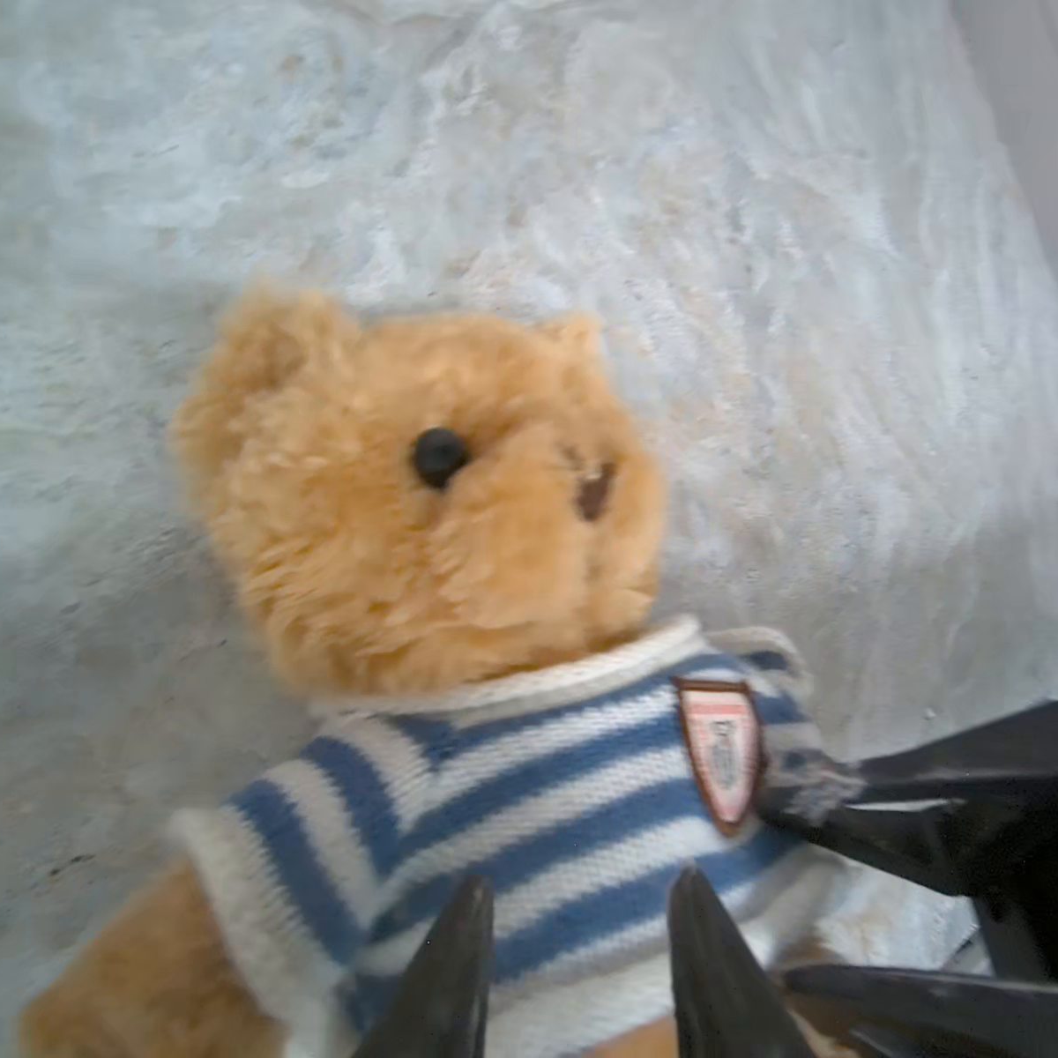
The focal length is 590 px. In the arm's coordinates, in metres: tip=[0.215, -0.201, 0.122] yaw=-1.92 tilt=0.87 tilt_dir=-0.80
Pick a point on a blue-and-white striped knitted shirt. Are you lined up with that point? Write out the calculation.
Blue-and-white striped knitted shirt: at (524, 780)
Spot straight below the gripper: (505, 875)
Offset right in the picture: about 0.003 m
Offset up in the picture: about 0.017 m
Picture right, in the arm's axes = (cos(yaw), sin(yaw)) = (cos(-1.92), sin(-1.92)) = (-0.342, -0.940)
Picture up, in the arm's axes = (-sin(yaw), cos(yaw)) = (0.940, -0.342)
Move = offset right * picture right + offset up * picture up = 0.003 * (-0.342, -0.940) + 0.017 * (0.940, -0.342) = (0.015, -0.009) m
Goal = tip + move = (0.215, -0.201) + (0.015, -0.009) = (0.230, -0.210) m
Distance to move = sqrt(0.015^2 + (-0.009)^2) = 0.017 m
Lined up (within 0.02 m)? 0.017 < 0.02, so yes
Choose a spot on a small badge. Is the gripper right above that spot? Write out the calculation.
Small badge: at (718, 714)
Spot straight below the gripper: (505, 875)
Offset right in the picture: about 0.057 m
Offset up in the picture: about 0.031 m
Picture right, in the arm's axes = (cos(yaw), sin(yaw)) = (cos(-1.92), sin(-1.92)) = (-0.342, -0.940)
Picture up, in the arm's axes = (-sin(yaw), cos(yaw)) = (0.940, -0.342)
Move = offset right * picture right + offset up * picture up = 0.057 * (-0.342, -0.940) + 0.031 * (0.940, -0.342) = (0.010, -0.064) m
Goal = tip + move = (0.215, -0.201) + (0.010, -0.064) = (0.225, -0.265) m
Distance to move = sqrt(0.010^2 + (-0.064)^2) = 0.065 m
Lined up (within 0.02 m)? 0.065 >= 0.02, so no
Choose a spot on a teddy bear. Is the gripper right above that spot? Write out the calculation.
Teddy bear: at (424, 475)
Spot straight below the gripper: (505, 875)
Offset right in the picture: about -0.022 m
Offset up in the picture: about 0.078 m
Picture right, in the arm's axes = (cos(yaw), sin(yaw)) = (cos(-1.92), sin(-1.92)) = (-0.342, -0.940)
Picture up, in the arm's axes = (-sin(yaw), cos(yaw)) = (0.940, -0.342)
Move = offset right * picture right + offset up * picture up = -0.022 * (-0.342, -0.940) + 0.078 * (0.940, -0.342) = (0.081, -0.006) m
Goal = tip + move = (0.215, -0.201) + (0.081, -0.006) = (0.296, -0.207) m
Distance to move = sqrt(0.081^2 + (-0.006)^2) = 0.081 m
Lined up (within 0.02 m)? 0.081 >= 0.02, so no
